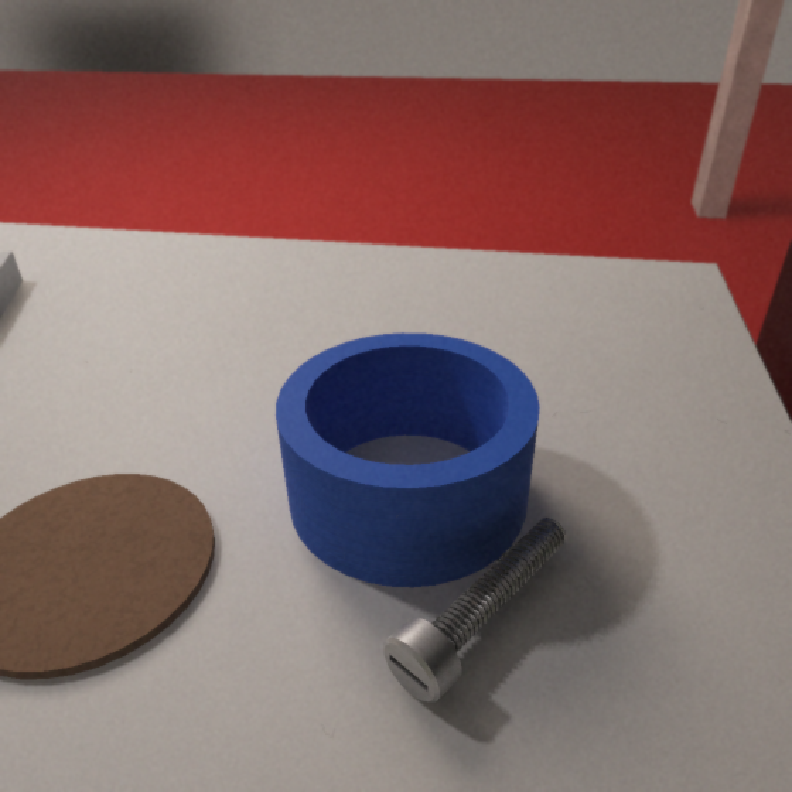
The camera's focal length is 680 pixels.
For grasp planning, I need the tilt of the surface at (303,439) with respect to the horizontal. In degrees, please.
0 degrees.
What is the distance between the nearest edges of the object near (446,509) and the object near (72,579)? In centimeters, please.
3.0 cm.
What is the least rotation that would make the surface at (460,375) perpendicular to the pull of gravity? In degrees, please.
90 degrees.
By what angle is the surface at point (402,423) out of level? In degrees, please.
90 degrees.
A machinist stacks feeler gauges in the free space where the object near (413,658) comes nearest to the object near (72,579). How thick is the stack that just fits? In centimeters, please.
7.4 cm.
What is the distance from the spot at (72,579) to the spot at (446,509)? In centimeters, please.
13.6 cm.
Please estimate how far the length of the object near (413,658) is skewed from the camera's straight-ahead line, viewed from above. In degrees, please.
44 degrees.
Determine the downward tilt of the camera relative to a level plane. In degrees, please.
35 degrees.
